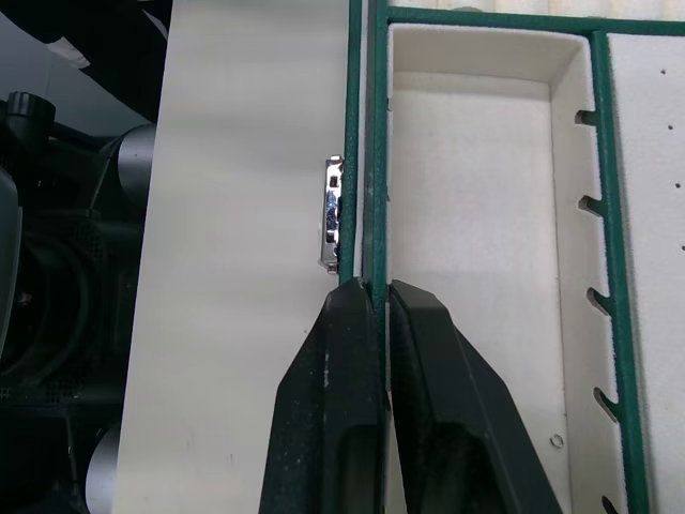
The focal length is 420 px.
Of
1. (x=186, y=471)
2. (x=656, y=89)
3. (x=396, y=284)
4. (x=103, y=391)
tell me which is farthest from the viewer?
(x=103, y=391)

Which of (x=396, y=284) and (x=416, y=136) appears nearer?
(x=396, y=284)

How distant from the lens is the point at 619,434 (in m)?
0.097

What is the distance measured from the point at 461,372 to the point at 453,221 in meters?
0.071

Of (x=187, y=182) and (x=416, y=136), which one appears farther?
(x=187, y=182)

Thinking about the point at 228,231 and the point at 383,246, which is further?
the point at 228,231

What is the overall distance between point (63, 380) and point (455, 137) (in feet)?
0.893

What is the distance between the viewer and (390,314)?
0.085 meters

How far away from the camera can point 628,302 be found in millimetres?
102

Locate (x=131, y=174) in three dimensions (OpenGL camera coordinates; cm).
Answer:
(-16.8, 6.6, -32.7)

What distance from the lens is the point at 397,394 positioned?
73mm

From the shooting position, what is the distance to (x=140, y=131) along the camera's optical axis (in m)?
0.337

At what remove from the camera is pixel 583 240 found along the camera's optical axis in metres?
0.115

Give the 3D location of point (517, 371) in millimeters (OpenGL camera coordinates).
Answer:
(50, -33, -121)

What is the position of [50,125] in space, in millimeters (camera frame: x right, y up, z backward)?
(-318, 143, -446)

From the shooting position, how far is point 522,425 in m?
0.061

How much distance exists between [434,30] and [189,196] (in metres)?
0.131

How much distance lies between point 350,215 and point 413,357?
1.73 inches

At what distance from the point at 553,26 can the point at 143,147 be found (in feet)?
0.992

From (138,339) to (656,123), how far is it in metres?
0.204

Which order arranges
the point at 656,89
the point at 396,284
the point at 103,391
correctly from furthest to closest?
the point at 103,391
the point at 656,89
the point at 396,284

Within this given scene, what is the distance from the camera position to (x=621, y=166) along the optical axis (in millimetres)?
111

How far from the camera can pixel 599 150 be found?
4.48 inches
